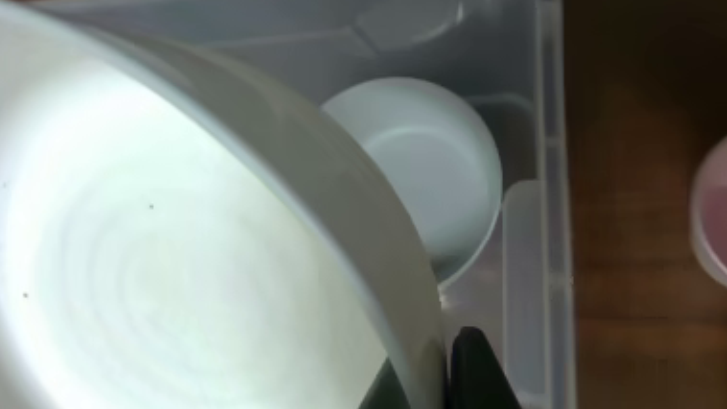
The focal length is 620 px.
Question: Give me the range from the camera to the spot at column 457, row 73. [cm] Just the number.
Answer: 34.3

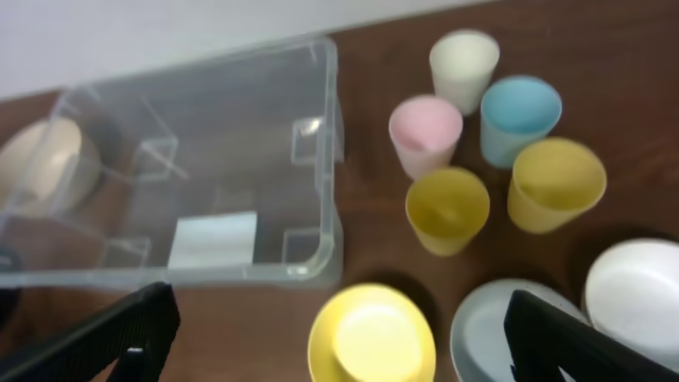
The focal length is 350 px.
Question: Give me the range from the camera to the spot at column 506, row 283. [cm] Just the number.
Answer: 35.0

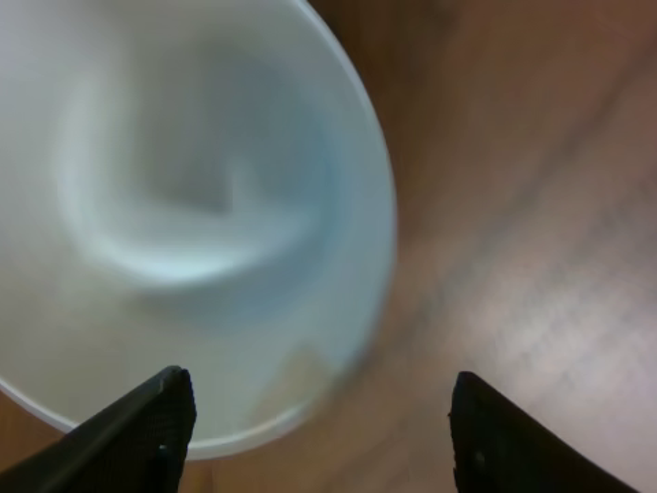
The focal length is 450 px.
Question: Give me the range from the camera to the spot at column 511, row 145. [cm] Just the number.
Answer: 12.4

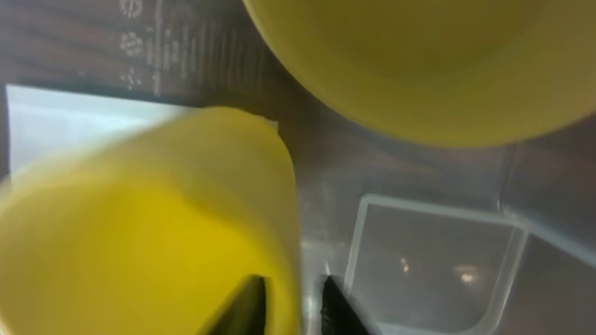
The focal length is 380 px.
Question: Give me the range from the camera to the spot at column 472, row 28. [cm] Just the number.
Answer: 14.5

